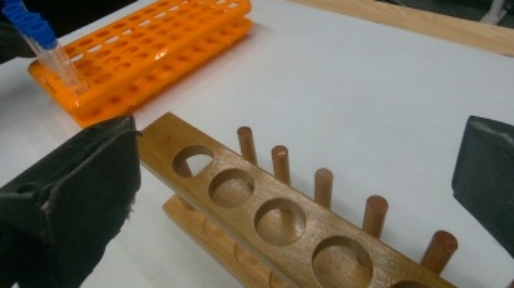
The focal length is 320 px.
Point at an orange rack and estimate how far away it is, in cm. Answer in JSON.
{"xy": [137, 54], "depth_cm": 34.5}
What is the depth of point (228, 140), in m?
0.30
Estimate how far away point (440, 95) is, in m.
0.31
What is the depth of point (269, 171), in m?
0.27
